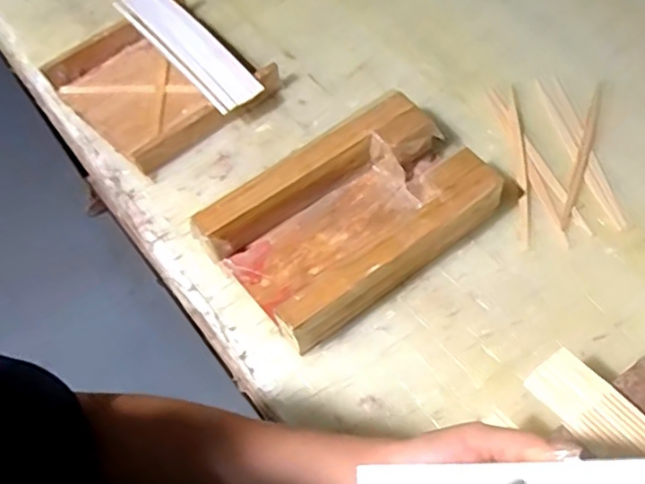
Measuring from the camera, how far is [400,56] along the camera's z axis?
2.689ft

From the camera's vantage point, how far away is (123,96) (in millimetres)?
841

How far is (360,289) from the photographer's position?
0.601 metres

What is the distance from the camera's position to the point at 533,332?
1.990 ft

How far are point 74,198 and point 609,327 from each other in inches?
63.48

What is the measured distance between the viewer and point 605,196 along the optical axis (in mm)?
682

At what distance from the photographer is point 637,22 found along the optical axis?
2.709 ft

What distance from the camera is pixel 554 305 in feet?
2.032

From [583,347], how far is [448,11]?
1.646ft

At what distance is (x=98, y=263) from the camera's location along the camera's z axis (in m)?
1.799

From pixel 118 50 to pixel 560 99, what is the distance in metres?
0.561

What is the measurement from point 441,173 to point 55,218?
1523 millimetres

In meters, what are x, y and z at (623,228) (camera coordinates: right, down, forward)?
(0.334, -0.017, 0.657)

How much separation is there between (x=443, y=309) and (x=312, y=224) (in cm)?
17.1

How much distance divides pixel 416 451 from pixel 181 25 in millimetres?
715

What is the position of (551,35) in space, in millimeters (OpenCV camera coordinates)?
(307, -275, 824)

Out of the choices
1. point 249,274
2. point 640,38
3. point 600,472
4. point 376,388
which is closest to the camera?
point 600,472

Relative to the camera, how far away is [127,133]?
80.8cm

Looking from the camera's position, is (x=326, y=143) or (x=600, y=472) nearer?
(x=600, y=472)

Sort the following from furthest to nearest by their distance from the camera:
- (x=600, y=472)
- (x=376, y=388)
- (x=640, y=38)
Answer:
(x=640, y=38) → (x=376, y=388) → (x=600, y=472)

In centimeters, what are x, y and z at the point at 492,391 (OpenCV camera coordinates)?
(16.4, 14.4, 57.4)

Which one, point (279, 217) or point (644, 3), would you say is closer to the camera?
point (279, 217)
